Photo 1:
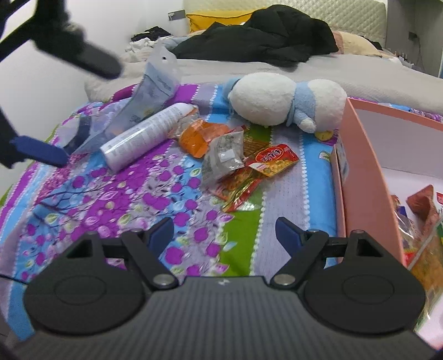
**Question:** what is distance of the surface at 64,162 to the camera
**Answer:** 14 centimetres

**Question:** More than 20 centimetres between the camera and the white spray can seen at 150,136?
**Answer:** yep

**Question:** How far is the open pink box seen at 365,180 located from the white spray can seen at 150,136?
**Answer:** 35 centimetres

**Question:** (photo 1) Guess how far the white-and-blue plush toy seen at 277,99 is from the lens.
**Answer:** 33 centimetres

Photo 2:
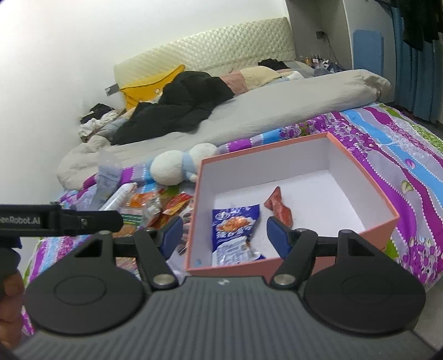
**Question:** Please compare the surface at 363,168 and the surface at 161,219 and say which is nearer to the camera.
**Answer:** the surface at 363,168

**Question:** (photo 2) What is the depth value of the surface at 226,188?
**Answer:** 56 centimetres

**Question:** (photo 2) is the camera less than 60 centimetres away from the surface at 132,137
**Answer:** nope

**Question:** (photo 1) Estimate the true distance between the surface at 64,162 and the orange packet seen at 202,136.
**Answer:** 24 centimetres

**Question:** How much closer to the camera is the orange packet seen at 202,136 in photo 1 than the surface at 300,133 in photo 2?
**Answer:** 30 centimetres

